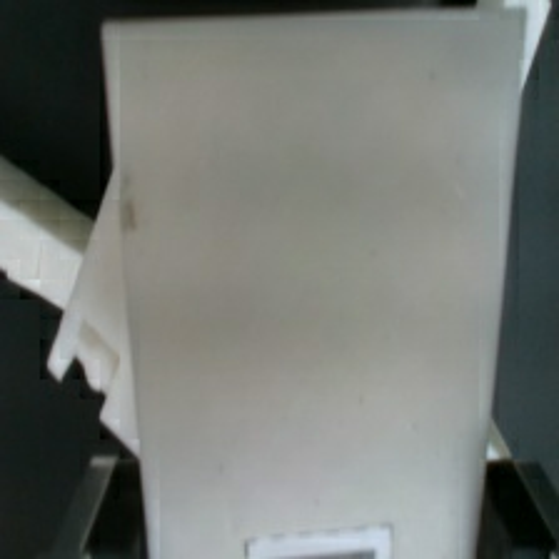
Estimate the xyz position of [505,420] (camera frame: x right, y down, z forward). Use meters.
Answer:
(0.144, 0.053, 0.258)

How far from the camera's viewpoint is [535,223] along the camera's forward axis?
0.769 feet

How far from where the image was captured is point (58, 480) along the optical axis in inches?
10.35

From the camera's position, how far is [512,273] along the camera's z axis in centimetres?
24.0

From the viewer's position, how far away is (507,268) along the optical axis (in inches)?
9.42

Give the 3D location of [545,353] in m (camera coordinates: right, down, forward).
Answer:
(0.165, 0.028, 0.250)

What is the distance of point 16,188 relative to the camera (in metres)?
0.215

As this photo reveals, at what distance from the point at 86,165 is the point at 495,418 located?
268mm

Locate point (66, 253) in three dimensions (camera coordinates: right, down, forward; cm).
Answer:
(-11.3, -0.6, 20.6)

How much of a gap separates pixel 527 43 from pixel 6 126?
275 mm

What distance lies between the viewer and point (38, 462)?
26.0cm

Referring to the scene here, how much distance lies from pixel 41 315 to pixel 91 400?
0.042 m

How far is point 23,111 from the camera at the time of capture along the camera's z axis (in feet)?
0.728

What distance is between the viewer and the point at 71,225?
0.708ft

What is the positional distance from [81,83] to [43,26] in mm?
25

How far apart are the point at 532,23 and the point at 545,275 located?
3.79 inches

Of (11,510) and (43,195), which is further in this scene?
(11,510)

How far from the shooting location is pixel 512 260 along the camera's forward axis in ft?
0.783

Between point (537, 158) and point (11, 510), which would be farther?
point (11, 510)

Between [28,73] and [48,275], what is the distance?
66 millimetres
